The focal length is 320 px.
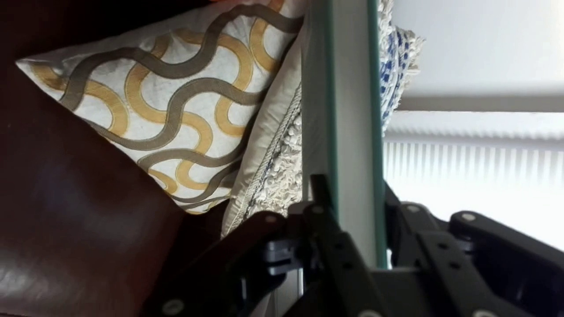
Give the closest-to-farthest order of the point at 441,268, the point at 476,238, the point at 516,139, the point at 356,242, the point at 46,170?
1. the point at 441,268
2. the point at 476,238
3. the point at 356,242
4. the point at 46,170
5. the point at 516,139

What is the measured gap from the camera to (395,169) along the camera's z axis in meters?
1.023

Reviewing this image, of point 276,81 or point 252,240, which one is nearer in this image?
point 252,240

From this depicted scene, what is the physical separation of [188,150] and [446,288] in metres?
0.462

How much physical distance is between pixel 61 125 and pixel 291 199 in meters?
0.343

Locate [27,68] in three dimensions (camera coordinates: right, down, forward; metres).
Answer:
(-0.319, -0.114, 0.402)

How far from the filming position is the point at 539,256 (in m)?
0.098

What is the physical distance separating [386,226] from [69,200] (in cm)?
49.1

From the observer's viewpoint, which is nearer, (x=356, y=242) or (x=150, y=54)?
(x=356, y=242)

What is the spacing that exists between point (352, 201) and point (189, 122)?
386 millimetres

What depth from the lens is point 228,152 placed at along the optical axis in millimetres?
528

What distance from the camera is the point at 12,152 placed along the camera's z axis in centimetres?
40.2

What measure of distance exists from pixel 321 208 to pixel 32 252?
493mm

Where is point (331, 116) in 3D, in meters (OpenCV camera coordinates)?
(0.020, -0.019, 0.142)

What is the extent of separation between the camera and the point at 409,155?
3.259 ft

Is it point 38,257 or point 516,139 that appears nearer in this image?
point 38,257

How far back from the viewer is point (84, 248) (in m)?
0.511

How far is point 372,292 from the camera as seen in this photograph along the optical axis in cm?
7.6

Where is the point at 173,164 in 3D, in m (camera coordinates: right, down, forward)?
(-0.173, 0.006, 0.505)

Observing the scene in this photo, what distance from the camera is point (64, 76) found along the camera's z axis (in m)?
0.413

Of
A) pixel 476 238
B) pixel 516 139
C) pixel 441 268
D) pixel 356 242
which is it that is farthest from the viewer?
pixel 516 139

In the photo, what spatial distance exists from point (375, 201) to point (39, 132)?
0.461m

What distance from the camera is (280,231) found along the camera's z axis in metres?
0.116
